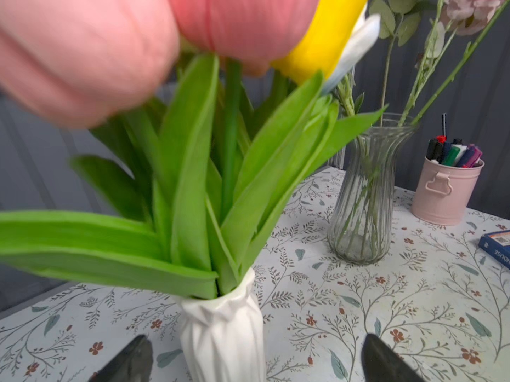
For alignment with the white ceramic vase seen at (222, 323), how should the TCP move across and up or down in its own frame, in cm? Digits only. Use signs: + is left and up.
(1.9, -3.4)
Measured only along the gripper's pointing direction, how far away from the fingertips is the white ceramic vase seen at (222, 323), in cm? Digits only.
3.8
